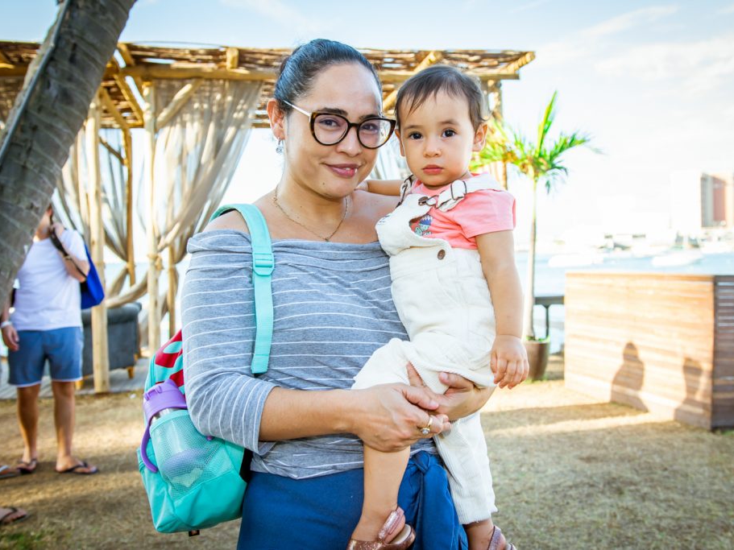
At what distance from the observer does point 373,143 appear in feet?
4.50

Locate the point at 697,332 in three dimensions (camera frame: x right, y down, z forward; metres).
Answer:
(2.74, 0.47, 4.78)

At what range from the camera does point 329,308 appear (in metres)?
1.25

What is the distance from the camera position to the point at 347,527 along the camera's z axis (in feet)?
3.97

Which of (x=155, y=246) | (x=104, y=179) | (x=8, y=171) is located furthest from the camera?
(x=104, y=179)

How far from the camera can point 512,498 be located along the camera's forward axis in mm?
3635

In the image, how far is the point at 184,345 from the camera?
1.21 m

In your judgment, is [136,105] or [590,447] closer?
[590,447]

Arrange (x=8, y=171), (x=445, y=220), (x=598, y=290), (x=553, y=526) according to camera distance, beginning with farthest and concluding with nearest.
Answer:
(x=598, y=290) → (x=553, y=526) → (x=8, y=171) → (x=445, y=220)

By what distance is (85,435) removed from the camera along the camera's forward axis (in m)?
5.12

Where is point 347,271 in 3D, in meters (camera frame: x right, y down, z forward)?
(-0.04, -0.01, 1.35)

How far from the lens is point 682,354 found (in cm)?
490

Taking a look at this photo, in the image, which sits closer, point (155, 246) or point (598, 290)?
point (598, 290)

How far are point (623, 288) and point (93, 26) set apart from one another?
5081 mm

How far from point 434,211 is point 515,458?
339 cm

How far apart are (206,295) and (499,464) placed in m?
3.56

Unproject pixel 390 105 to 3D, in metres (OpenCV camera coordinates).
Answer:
(0.31, -2.24, 7.72)

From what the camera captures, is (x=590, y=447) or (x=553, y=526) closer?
(x=553, y=526)

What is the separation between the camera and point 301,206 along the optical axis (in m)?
1.44

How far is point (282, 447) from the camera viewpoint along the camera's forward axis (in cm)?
122

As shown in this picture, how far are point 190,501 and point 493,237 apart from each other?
33.7 inches

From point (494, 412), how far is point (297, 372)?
4.71 metres

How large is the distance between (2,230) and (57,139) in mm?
343
